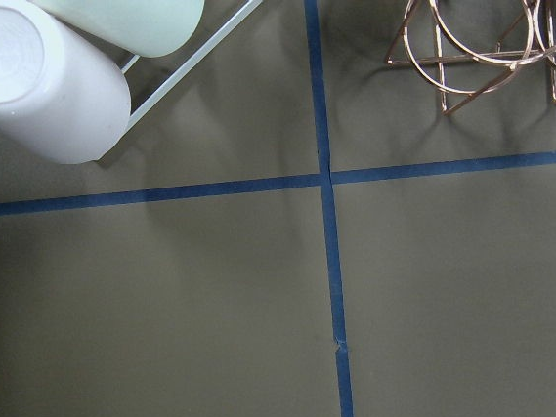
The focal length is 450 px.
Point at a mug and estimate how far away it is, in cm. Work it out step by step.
Location: (46, 88)
Edge pixels: (4, 133), (71, 30)
Apparent size = sqrt((71 - 4)^2 + (133 - 30)^2) = 123 px
Actual size ≈ 6.1 cm
Distance from the camera = focal length * actual size / apparent size = 450 * 6.1 / 123 = 22.3 cm
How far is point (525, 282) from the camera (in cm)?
36.6
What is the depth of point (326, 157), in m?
0.366
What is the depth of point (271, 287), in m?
0.370
